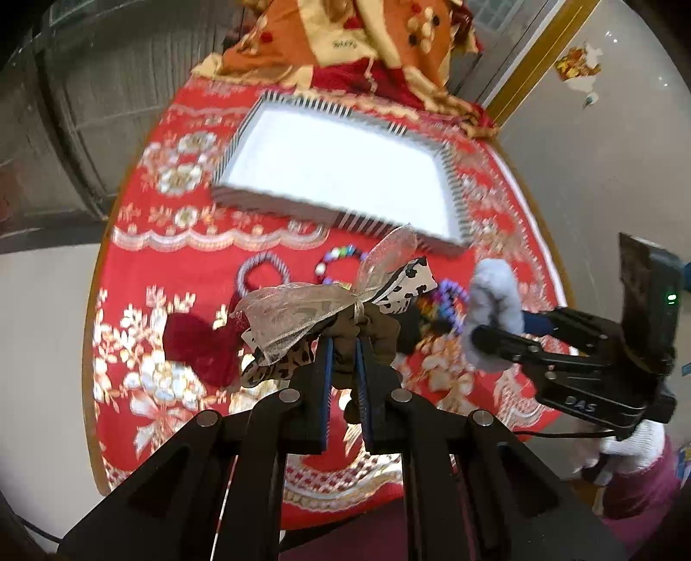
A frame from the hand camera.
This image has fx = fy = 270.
Question: how far between pixel column 149, row 197 and pixel column 363, row 181
Report lengths in centimetres. Round it. Answer in JSON.
Answer: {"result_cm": 29}

Question: how far between pixel column 508, row 219 and pixel column 162, row 384
Report lengths in centimetres. Round it. Answer in JSON.
Answer: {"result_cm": 60}

Question: how far between pixel column 534, row 331 and pixel column 296, row 445
Report lengths in centimetres. Round it. Answer in JSON.
Answer: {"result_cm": 20}

Question: Depth of pixel column 296, row 445 from the viewer (centimetres)? Round it. Answer in JSON.
Answer: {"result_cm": 6}

Question: From this vantage point, how far off is pixel column 534, row 331 (centimetres)? Round it. Answer in JSON.
Answer: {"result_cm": 17}

Question: depth of pixel column 508, row 219
Report lengths in centimetres. Round it. Answer in JSON.
Answer: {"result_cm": 44}

